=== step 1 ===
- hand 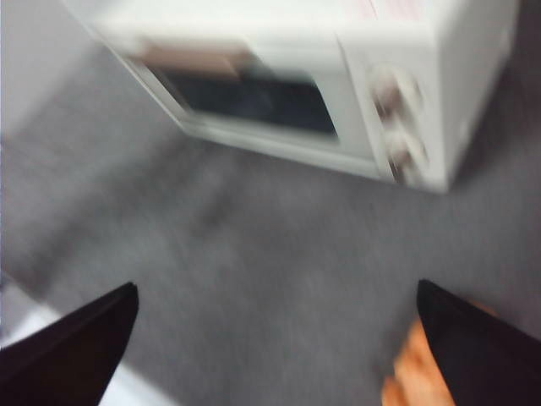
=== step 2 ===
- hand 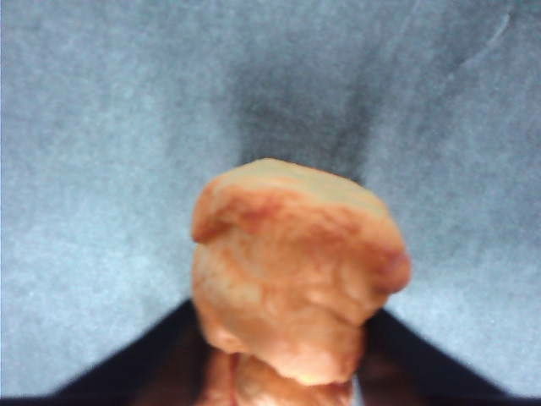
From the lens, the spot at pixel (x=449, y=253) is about 125 millimetres away.
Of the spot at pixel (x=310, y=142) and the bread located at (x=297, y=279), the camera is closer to the bread located at (x=297, y=279).
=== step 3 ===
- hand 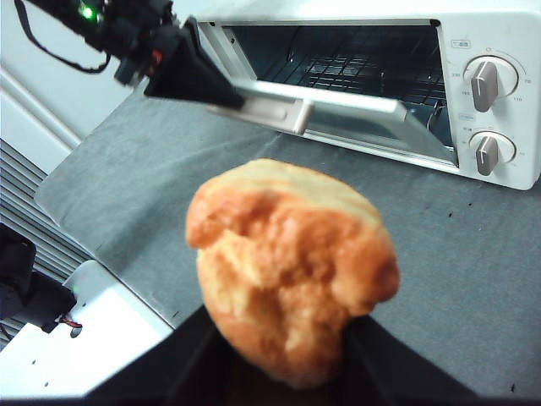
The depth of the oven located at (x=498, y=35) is 243 millimetres.
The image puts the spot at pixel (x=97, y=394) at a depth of 67 millimetres.
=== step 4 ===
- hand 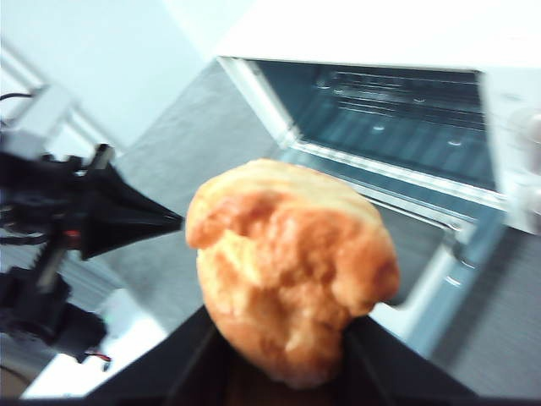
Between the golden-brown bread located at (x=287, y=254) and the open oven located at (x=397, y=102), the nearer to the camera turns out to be the golden-brown bread.
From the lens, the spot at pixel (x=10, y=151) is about 293 millimetres away.
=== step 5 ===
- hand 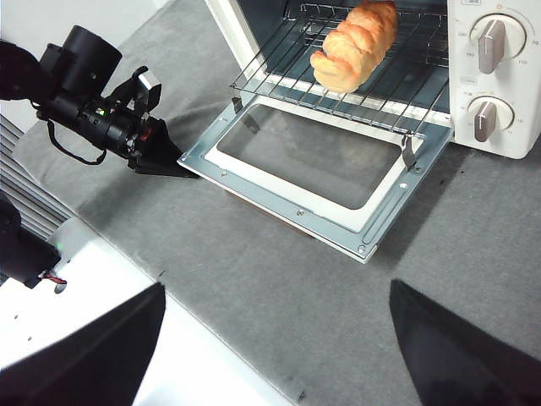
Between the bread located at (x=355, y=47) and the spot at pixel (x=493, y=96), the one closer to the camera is the spot at pixel (x=493, y=96).
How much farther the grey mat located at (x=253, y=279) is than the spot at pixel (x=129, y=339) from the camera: 311 millimetres.
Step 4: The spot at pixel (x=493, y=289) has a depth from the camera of 339 millimetres.
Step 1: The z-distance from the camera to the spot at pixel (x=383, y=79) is 257 millimetres.
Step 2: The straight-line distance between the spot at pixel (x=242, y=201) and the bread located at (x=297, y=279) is 20 millimetres.
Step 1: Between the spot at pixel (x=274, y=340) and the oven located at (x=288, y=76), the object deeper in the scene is the spot at pixel (x=274, y=340).
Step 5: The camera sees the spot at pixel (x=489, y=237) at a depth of 347 millimetres.
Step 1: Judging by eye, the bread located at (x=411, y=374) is 285 millimetres from the camera.
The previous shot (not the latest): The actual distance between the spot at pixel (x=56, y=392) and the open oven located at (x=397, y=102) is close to 596 millimetres.
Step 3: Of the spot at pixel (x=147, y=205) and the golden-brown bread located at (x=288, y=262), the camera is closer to the golden-brown bread located at (x=288, y=262).
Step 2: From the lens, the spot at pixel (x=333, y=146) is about 116 millimetres away.
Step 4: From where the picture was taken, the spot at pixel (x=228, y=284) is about 83 millimetres away.
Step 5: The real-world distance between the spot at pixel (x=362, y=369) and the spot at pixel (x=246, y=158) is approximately 303 millimetres.
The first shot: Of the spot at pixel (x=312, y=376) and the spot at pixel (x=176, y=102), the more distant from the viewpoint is the spot at pixel (x=176, y=102).
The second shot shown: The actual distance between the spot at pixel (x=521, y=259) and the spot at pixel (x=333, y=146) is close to 71 millimetres.
